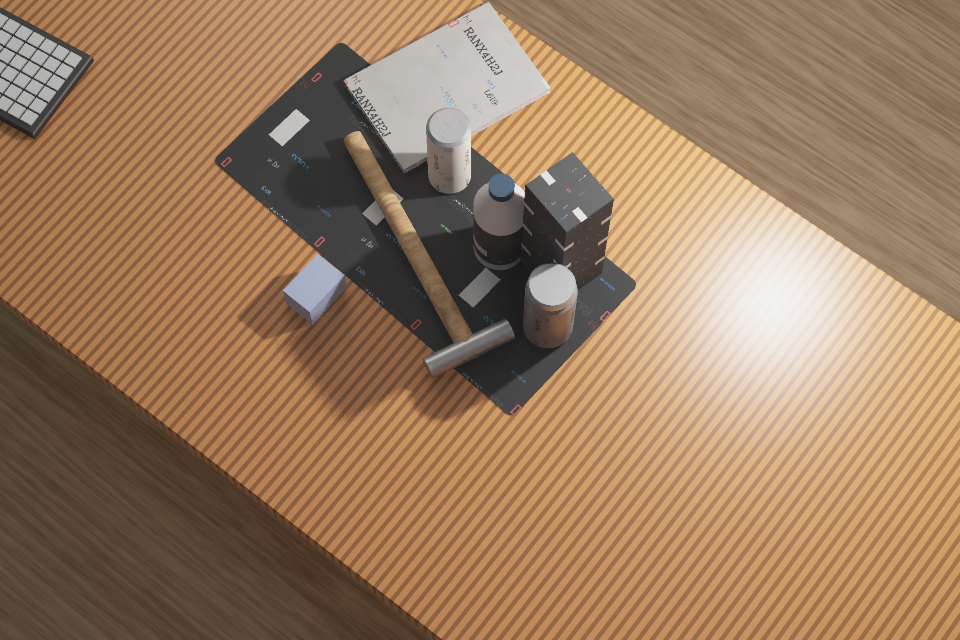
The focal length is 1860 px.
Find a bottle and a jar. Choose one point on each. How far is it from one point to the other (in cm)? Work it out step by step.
Bottle: at (498, 223), depth ≈ 214.8 cm
Jar: at (549, 305), depth ≈ 210.6 cm
Gap in the image plane ≈ 11.1 cm
Depth gap = 214.8 − 210.6 = 4.2 cm
Total distance = √(gap in the image plane² + depth gap²) = √(11.1² + 4.2²) = 11.9 cm
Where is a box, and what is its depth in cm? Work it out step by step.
Location: (566, 220)
Opposite edges: (557, 263), (575, 155)
Size in pixels = √((575 − 557)² + (263 − 155)²) = 109 px
True size ≈ 13.0 cm
Distance from the camera = focal length × true size / size in pixels = 1860 × 13.0 / 109 = 221.8 cm
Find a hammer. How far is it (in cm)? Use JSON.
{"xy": [426, 271], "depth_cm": 223.6}
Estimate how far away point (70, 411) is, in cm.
287.3
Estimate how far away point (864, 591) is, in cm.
212.2
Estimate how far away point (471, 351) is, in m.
2.20
